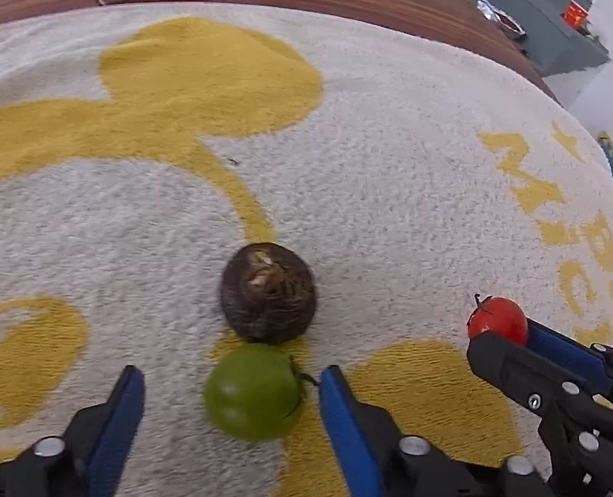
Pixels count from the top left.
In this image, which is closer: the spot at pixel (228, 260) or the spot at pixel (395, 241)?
The spot at pixel (228, 260).
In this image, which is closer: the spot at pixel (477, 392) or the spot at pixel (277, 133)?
The spot at pixel (477, 392).
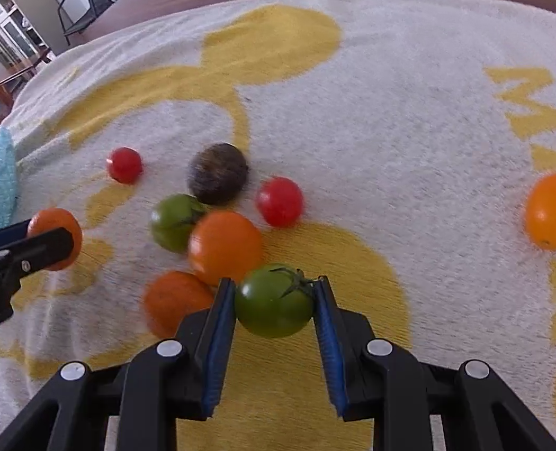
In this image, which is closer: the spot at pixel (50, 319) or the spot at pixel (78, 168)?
The spot at pixel (50, 319).
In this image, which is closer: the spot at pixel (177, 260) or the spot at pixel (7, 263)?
The spot at pixel (7, 263).
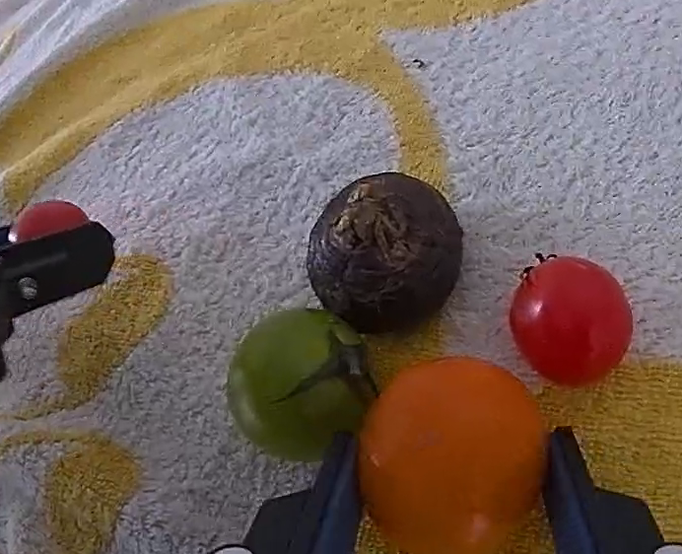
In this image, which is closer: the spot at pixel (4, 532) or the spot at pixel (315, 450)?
The spot at pixel (315, 450).
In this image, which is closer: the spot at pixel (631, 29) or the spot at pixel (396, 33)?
The spot at pixel (631, 29).
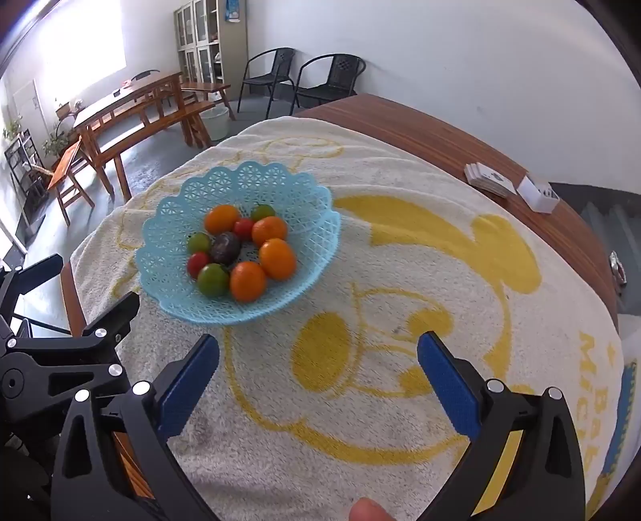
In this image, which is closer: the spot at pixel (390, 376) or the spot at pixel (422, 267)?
The spot at pixel (390, 376).
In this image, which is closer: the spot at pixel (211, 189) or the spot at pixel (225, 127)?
The spot at pixel (211, 189).
